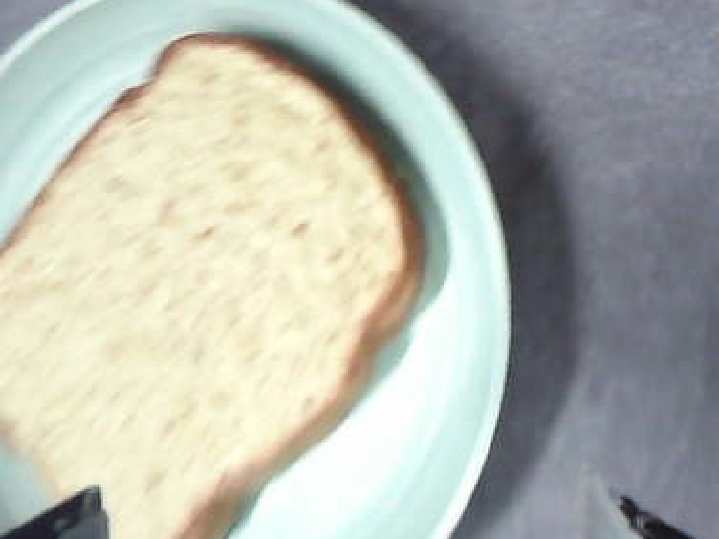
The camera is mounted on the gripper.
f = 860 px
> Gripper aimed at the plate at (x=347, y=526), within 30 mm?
No.
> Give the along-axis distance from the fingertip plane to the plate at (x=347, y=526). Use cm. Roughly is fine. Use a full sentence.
Ignoring sideways offset, the plate at (x=347, y=526) is ahead of the fingertips along the gripper's axis by 9 cm.
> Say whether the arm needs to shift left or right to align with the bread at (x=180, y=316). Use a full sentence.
Measured against the claw, the bread at (x=180, y=316) lies left.
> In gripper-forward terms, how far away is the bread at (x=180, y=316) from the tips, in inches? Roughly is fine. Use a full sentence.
Moving straight along its axis, the tool tip reaches the level of the bread at (x=180, y=316) after 5 in.
